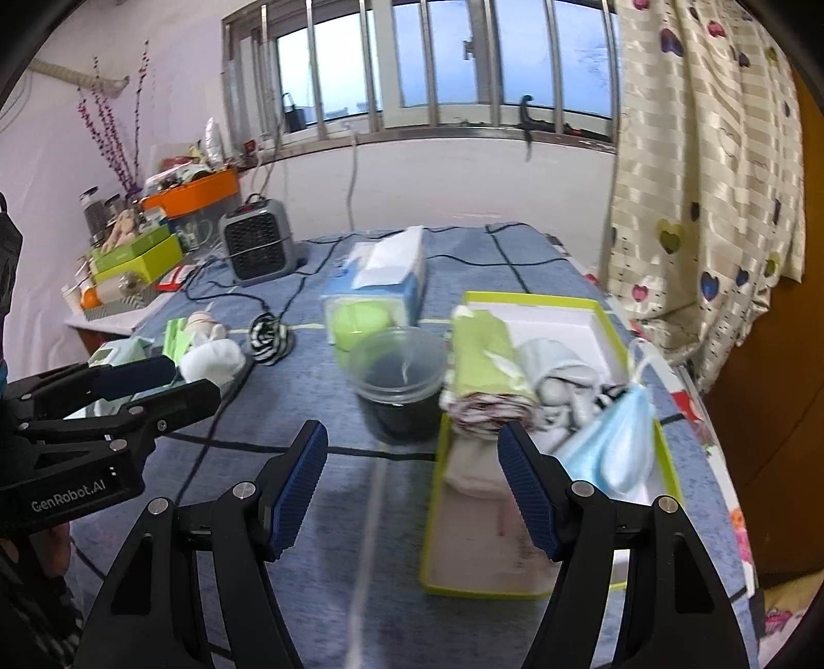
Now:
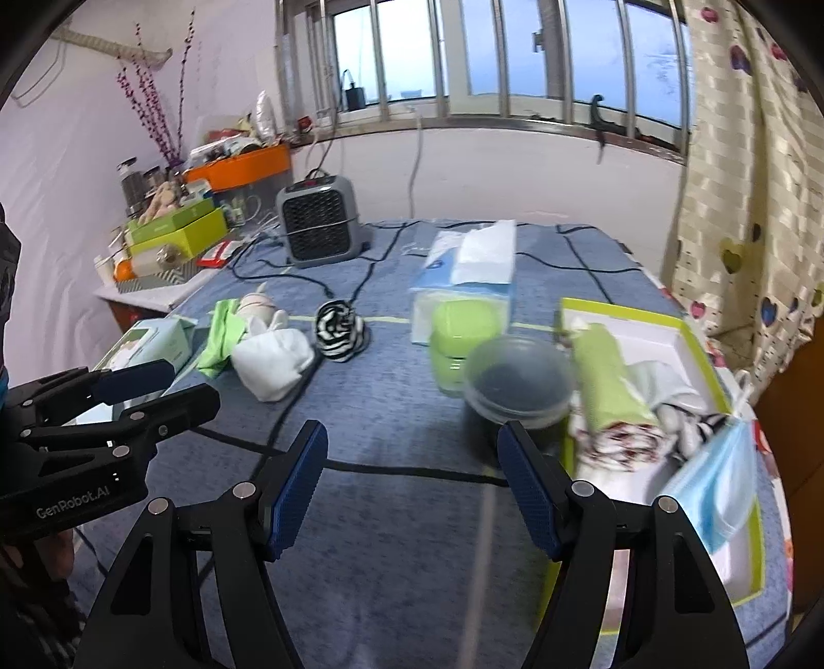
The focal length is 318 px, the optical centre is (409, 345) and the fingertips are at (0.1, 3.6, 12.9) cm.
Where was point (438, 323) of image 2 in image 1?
[338, 324]
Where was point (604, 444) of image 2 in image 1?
[465, 414]
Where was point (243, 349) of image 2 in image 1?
[187, 359]
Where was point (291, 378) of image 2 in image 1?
[226, 381]
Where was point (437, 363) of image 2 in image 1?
[340, 358]
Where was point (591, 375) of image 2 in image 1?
[459, 355]
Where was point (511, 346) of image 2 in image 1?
[390, 336]
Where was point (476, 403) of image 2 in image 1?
[356, 386]
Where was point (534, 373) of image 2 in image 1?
[406, 357]
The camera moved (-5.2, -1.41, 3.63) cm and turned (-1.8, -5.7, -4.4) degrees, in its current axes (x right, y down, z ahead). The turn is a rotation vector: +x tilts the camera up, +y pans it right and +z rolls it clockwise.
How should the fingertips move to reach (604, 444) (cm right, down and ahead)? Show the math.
Same point in image 1: (465, 414)
Lens distortion: too large to triangulate
Depth ~ 13.2 cm
Right of the camera ~ 9.8 cm
Down from the camera ~ 5.0 cm
From the fingertips = (right, down, depth) - fingertips = (9.8, 5.0, 13.2) - (0.1, 3.6, 12.9) = (9.7, 1.4, 0.3) cm
Between the fingers? no
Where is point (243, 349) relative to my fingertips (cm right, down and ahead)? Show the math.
Same point in image 1: (187, 359)
Lens distortion: too large to triangulate
Depth ~ 24.1 cm
Right of the camera ~ -13.9 cm
Down from the camera ~ 0.3 cm
From the fingertips = (right, down, depth) - fingertips = (-13.9, 0.3, 24.1) - (0.1, 3.6, 12.9) = (-14.0, -3.3, 11.2) cm
Between the fingers? no
